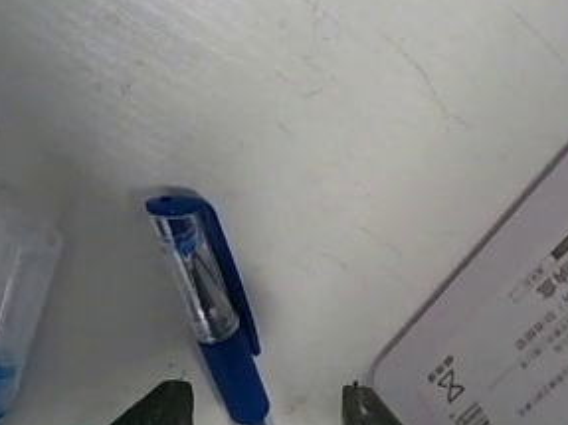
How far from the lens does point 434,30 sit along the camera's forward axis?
15.6 centimetres

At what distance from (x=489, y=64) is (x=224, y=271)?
0.070m

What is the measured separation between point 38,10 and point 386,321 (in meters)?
0.108

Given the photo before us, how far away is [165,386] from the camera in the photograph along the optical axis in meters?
0.137

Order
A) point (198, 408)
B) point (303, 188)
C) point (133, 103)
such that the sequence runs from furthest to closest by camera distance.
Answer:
point (198, 408)
point (303, 188)
point (133, 103)

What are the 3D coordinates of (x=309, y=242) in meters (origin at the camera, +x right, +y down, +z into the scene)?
(0.006, 0.007, 0.172)

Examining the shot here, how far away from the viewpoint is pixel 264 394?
187 mm

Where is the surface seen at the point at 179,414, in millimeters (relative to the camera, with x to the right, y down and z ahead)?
(-18, 35, 133)

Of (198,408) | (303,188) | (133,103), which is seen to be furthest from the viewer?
(198,408)

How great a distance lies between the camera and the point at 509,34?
161 mm

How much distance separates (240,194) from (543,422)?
0.077 m

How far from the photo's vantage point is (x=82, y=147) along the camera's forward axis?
145mm

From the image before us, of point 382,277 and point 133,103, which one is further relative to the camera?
point 382,277

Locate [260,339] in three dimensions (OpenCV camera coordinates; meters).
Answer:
(-0.006, 0.030, 0.183)

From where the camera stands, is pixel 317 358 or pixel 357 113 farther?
pixel 317 358

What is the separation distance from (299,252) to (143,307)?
36mm

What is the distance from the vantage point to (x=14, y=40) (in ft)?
0.433

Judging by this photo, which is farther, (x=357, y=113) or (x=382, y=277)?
(x=382, y=277)

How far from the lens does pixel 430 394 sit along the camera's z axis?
17.9 centimetres

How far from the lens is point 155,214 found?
0.497 ft

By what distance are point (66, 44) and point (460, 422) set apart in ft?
0.366

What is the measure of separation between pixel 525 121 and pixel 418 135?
0.026 m

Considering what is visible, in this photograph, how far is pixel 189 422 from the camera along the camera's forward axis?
0.152m
